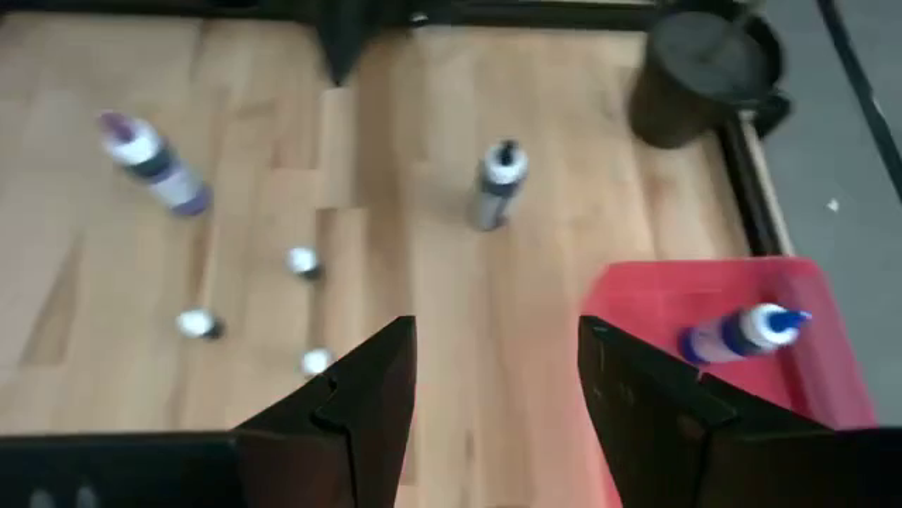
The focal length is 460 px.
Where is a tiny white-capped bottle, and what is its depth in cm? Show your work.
Location: (758, 329)
Opposite edges: (739, 311), (751, 356)
Size in the image = √((751 - 739)² + (356 - 311)²) = 47 px
Physical size ≈ 3.3 cm
Distance = focal length · physical size / size in the image = 460 · 3.3 / 47 = 32.3 cm
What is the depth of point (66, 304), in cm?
36.4
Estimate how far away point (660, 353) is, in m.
0.083
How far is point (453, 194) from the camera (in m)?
0.428
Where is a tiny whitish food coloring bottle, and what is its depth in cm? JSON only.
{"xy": [136, 147], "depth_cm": 31.4}
